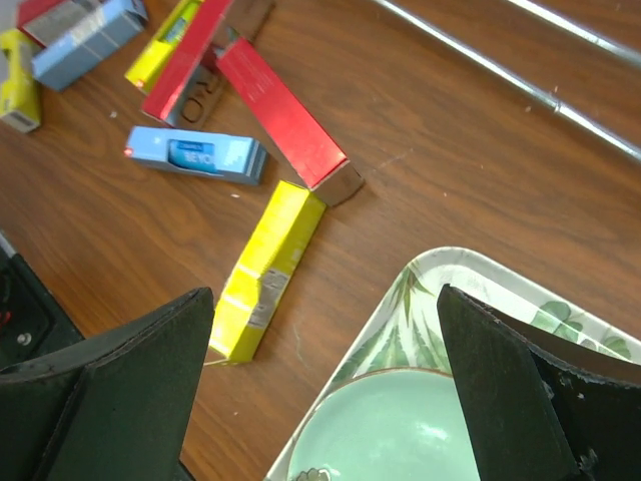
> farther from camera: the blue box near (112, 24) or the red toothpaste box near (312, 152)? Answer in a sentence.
Checking the blue box near (112, 24) against the red toothpaste box near (312, 152), the farther from the camera turns out to be the blue box.
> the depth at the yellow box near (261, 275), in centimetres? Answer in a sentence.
The distance between the lens and the yellow box near (261, 275) is 33.0cm.
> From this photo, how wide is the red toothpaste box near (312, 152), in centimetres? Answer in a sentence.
The width across the red toothpaste box near (312, 152) works out to 3.8cm.
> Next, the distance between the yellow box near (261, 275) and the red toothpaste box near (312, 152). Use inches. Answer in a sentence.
Taking depth into account, the yellow box near (261, 275) and the red toothpaste box near (312, 152) are 4.4in apart.
